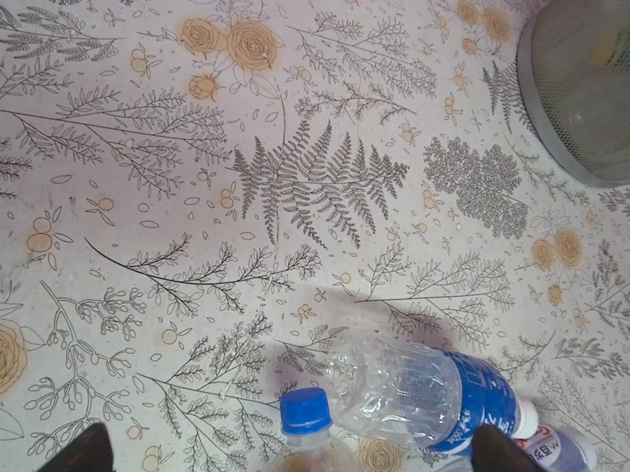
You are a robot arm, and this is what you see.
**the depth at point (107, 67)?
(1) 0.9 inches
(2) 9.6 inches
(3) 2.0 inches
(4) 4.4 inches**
(2)

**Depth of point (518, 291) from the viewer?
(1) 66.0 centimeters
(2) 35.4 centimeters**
(2)

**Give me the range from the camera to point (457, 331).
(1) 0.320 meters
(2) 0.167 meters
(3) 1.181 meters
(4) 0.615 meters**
(1)

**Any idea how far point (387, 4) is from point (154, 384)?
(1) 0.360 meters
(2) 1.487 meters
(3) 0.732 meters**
(1)

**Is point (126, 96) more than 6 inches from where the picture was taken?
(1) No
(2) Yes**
(2)

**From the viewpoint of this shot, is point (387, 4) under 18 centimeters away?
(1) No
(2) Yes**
(1)

